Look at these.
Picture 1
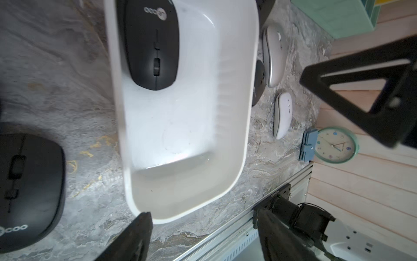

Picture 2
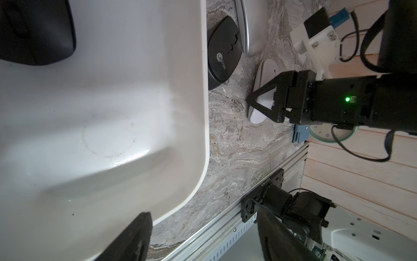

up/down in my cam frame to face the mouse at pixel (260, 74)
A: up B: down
A: up
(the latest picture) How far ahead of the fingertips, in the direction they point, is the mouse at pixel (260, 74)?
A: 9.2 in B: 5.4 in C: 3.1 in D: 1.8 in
A: 9.2 in
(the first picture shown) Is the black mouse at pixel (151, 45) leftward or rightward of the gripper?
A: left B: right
A: left
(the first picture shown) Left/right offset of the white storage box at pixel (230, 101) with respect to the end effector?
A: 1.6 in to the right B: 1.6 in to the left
A: 1.6 in to the right
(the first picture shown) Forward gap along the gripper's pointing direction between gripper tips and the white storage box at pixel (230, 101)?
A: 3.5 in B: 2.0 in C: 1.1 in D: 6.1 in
D: 6.1 in
